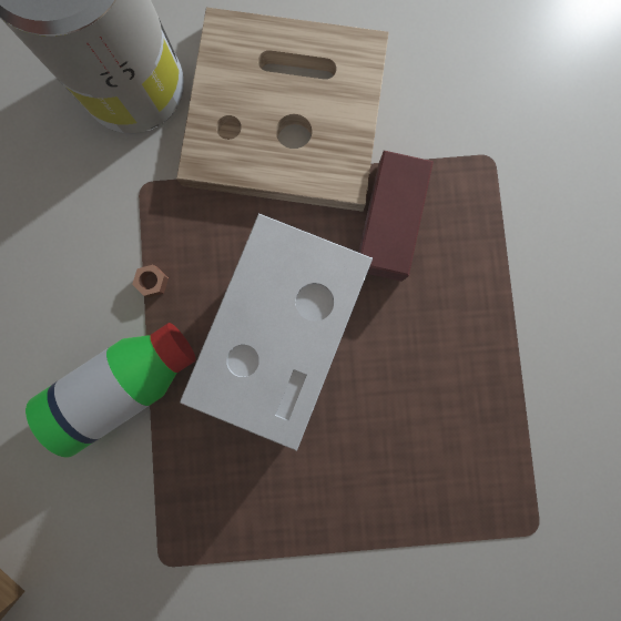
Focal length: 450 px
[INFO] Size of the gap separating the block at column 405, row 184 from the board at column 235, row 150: 0.3cm
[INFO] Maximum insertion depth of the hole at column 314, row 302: 0.4cm
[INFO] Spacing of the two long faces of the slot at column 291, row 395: 0.8cm
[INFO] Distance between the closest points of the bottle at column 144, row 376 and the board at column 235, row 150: 9.8cm
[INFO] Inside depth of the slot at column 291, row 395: 0.3cm
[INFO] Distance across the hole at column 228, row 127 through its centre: 1.7cm
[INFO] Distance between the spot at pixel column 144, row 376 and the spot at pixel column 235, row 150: 16.2cm
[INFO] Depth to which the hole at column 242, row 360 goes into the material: 0.4cm
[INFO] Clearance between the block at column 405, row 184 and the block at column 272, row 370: 0.4cm
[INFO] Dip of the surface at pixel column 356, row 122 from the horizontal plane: 0 deg
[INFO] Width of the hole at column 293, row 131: 2.5cm
